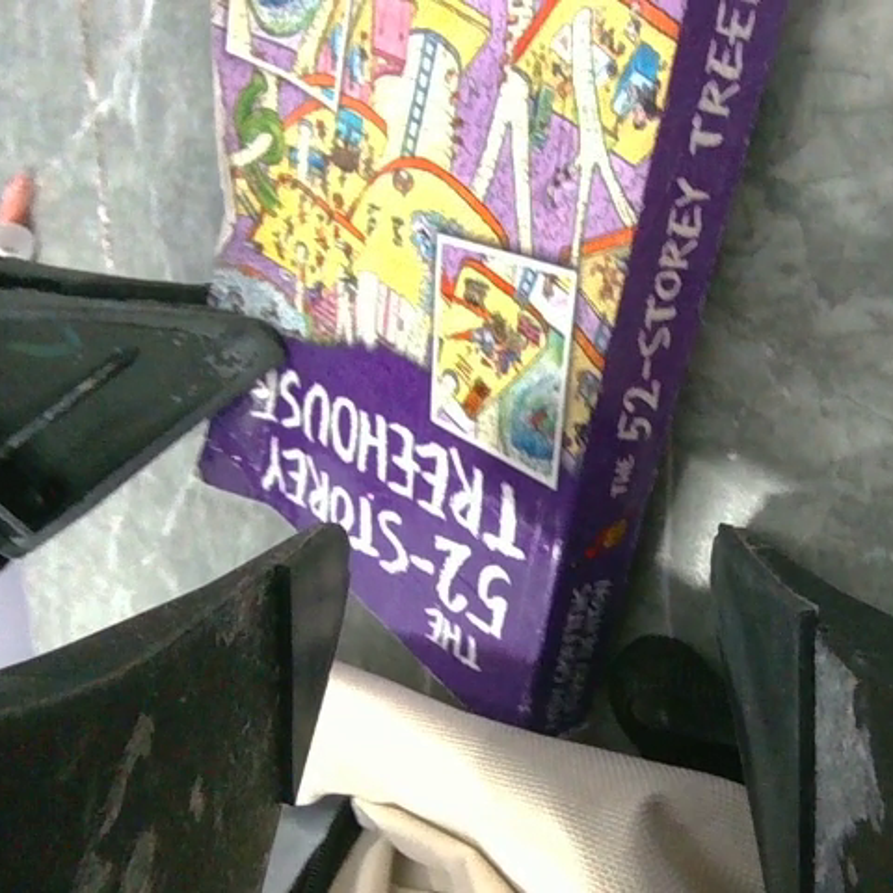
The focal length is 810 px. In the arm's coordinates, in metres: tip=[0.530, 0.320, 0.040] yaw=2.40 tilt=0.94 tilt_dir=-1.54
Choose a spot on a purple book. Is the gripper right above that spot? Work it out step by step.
Purple book: at (484, 147)
Going straight down, the gripper lands at: (540, 540)
Offset right in the picture ≈ -0.013 m
Offset up in the picture ≈ 0.070 m
Picture right, in the arm's axes = (cos(yaw), sin(yaw)) = (cos(2.40), sin(2.40)) = (-0.737, 0.675)
Picture up, in the arm's axes = (-sin(yaw), cos(yaw)) = (-0.675, -0.737)
Move = offset right × picture right + offset up × picture up = -0.013 × (-0.737, 0.675) + 0.070 × (-0.675, -0.737) = (-0.038, -0.060) m
Goal = tip + move = (0.530, 0.320) + (-0.038, -0.060) = (0.492, 0.260) m
Distance to move = √((-0.038)² + (-0.060)²) = 0.071 m
Lined up (within 0.02 m)? 0.071 ≥ 0.02, so no
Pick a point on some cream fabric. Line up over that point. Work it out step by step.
Cream fabric: at (499, 808)
Going straight down, the gripper lands at: (540, 540)
Offset right in the picture ≈ 0.006 m (measured parallel to the ground, though from here the point appears left of the landing spot)
Offset up in the picture ≈ -0.046 m
Picture right, in the arm's axes = (cos(yaw), sin(yaw)) = (cos(2.40), sin(2.40)) = (-0.737, 0.675)
Picture up, in the arm's axes = (-sin(yaw), cos(yaw)) = (-0.675, -0.737)
Move = offset right × picture right + offset up × picture up = 0.006 × (-0.737, 0.675) + (-0.046) × (-0.675, -0.737) = (0.027, 0.038) m
Goal = tip + move = (0.530, 0.320) + (0.027, 0.038) = (0.557, 0.358) m
Distance to move = √(0.027² + 0.038²) = 0.047 m
Already lined up (within 0.02 m)? 0.047 ≥ 0.02, so no
